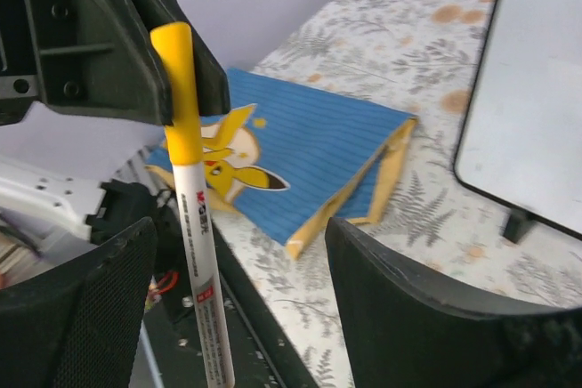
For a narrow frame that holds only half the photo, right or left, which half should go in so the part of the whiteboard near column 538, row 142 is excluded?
left
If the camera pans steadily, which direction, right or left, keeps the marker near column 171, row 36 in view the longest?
left
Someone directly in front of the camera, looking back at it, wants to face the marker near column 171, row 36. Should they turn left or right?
right
